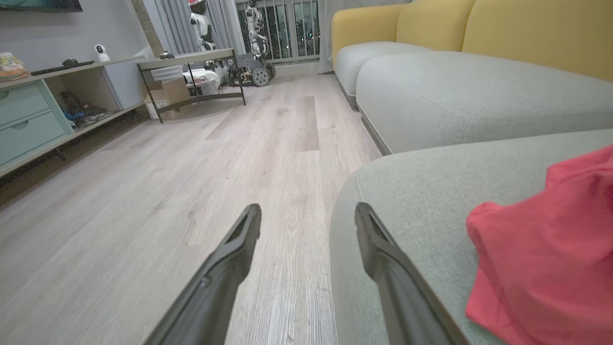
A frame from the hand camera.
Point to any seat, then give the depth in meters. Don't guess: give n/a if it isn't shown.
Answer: (421, 191), 0.27 metres
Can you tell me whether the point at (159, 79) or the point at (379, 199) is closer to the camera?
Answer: The point at (379, 199).
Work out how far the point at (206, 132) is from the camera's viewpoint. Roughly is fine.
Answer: Approximately 1.65 metres.
